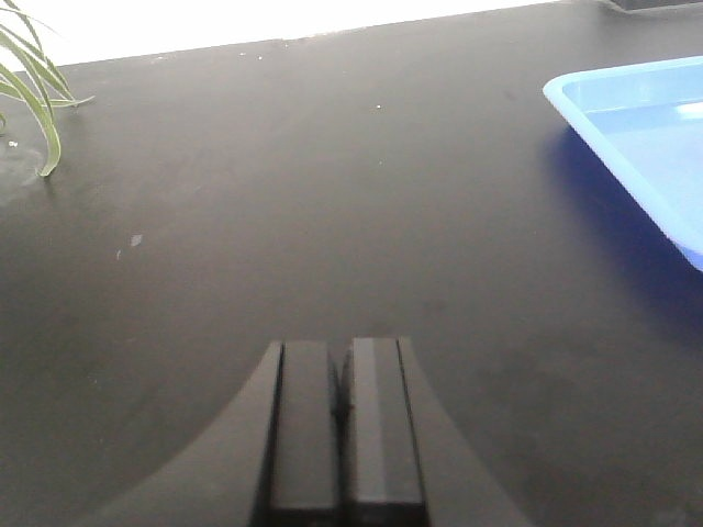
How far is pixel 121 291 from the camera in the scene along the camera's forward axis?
35.6 cm

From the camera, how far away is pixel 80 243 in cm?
41.1

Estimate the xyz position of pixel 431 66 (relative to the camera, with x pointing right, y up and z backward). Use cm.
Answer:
(10.3, 19.9, -61.5)

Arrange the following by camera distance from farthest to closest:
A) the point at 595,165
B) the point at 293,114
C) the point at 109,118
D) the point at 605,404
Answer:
the point at 109,118 → the point at 293,114 → the point at 595,165 → the point at 605,404

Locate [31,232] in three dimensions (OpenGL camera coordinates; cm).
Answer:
(-24.6, 0.8, -43.3)

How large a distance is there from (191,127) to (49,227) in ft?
0.602

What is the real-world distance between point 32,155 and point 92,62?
11.61 inches

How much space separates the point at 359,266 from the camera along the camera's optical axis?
344mm

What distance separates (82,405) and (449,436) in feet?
0.837

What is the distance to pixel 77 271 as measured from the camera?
381 millimetres

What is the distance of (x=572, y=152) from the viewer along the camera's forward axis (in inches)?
16.47

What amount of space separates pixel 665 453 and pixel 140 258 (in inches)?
12.88

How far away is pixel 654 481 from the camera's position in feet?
0.699

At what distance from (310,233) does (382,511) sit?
314 mm

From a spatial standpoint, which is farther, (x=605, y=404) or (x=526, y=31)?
(x=526, y=31)

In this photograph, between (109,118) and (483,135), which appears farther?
(109,118)

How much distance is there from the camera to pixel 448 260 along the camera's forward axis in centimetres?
33.7

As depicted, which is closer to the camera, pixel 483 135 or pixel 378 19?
pixel 483 135

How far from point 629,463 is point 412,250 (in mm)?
169

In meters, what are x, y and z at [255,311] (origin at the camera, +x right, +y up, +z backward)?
(-0.051, -0.042, -0.323)

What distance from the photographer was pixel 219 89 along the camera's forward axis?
25.37 inches

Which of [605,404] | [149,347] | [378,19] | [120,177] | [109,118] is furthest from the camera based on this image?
[378,19]

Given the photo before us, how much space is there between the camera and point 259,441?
0.080m
